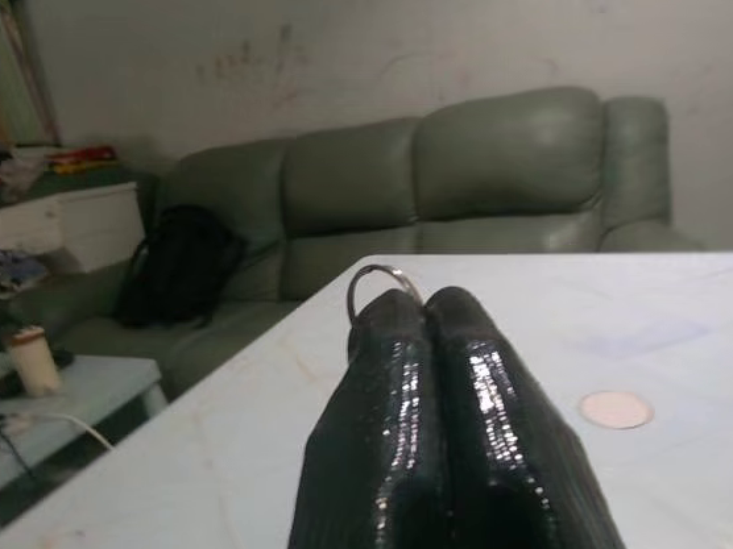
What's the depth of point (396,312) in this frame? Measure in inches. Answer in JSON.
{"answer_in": 3.4}
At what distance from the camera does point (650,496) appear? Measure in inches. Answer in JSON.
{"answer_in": 11.8}
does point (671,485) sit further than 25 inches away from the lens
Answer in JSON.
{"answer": false}
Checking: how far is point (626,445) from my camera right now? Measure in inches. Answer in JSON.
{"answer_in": 13.5}
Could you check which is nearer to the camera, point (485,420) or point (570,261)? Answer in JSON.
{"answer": "point (485,420)"}
